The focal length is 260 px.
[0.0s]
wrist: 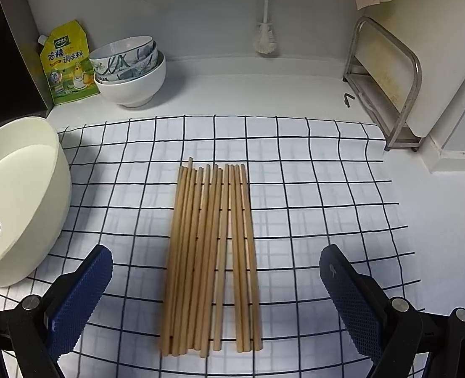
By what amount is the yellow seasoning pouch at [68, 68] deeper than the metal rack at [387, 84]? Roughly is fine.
About 7 cm
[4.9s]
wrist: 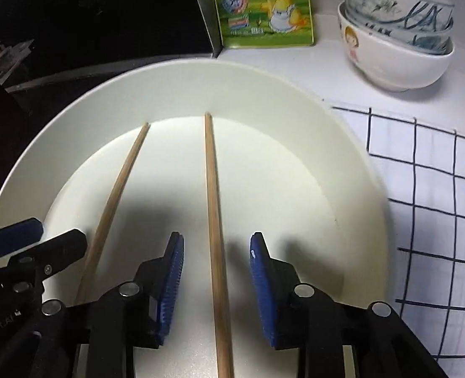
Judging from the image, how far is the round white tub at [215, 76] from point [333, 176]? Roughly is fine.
About 11 cm
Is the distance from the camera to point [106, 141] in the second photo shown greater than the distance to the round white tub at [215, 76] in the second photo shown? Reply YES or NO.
YES
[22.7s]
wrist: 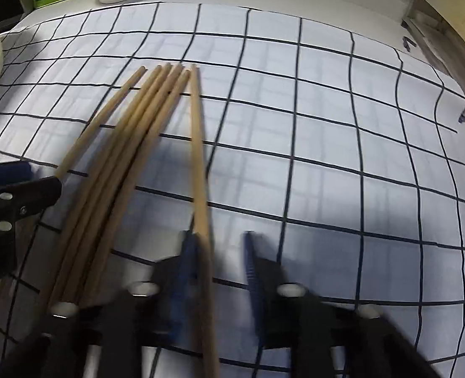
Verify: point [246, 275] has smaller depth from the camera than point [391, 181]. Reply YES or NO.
YES
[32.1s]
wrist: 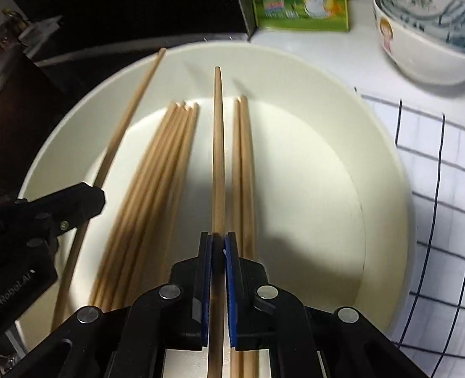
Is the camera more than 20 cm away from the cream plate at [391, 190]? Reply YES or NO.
NO
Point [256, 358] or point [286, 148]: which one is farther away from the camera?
Point [286, 148]
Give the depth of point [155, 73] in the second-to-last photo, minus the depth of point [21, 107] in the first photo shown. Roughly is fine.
-25 cm
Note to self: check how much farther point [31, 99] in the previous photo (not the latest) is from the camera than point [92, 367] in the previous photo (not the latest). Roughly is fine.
About 8 cm
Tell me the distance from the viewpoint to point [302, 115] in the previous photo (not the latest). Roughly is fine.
About 17 cm
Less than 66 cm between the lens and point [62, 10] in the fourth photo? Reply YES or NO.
YES
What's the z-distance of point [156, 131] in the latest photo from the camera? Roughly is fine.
About 23 cm
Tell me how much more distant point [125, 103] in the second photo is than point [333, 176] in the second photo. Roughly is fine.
About 6 cm
